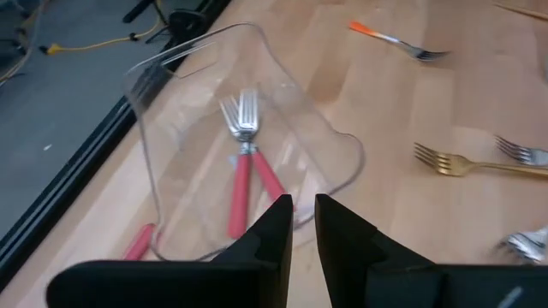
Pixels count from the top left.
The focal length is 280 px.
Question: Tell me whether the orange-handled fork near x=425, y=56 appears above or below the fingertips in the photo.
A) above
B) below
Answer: A

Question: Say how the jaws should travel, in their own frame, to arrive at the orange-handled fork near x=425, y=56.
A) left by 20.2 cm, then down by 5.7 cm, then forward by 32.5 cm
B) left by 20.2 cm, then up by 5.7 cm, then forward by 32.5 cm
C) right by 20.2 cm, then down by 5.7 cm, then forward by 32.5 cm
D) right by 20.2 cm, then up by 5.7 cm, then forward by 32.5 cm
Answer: D

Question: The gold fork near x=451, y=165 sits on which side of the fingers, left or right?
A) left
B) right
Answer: B

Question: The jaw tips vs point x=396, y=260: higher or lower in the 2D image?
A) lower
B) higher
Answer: B

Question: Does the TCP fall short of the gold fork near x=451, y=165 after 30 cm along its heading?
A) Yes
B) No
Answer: B

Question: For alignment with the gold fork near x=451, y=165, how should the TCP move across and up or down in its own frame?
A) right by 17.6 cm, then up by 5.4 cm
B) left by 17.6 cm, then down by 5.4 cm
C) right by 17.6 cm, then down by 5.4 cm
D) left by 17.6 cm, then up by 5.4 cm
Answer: C

